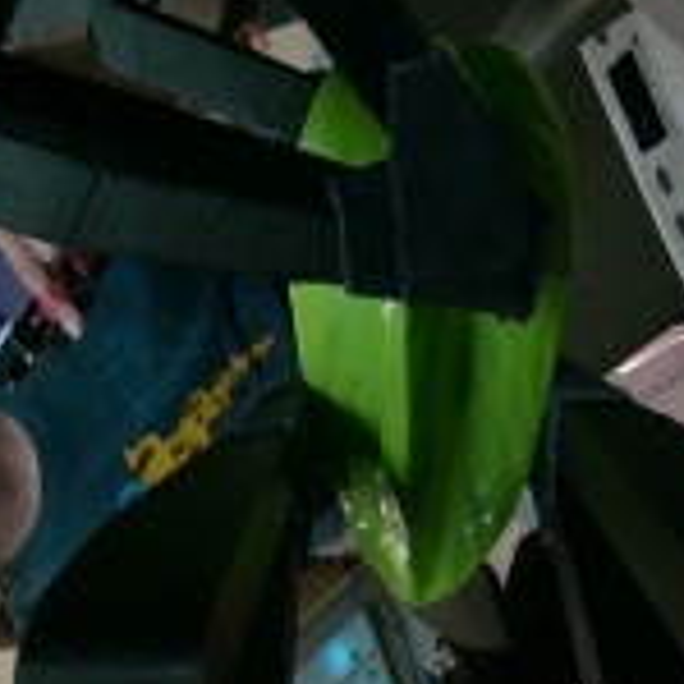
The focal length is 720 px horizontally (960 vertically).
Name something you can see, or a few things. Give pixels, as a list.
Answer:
- starfruit (433, 410)

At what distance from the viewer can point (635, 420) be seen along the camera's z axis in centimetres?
10.4

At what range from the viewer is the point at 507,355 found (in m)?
0.11

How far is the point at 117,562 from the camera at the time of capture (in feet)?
0.27

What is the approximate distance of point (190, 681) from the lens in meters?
0.07

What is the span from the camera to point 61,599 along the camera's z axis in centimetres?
7.8

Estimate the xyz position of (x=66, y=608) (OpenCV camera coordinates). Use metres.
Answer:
(-0.029, 0.021, 0.077)

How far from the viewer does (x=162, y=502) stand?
9.5 centimetres

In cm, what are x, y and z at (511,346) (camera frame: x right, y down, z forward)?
(2.6, 0.0, 10.9)

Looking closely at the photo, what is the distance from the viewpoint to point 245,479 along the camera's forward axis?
0.10 meters

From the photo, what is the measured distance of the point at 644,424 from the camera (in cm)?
10.3
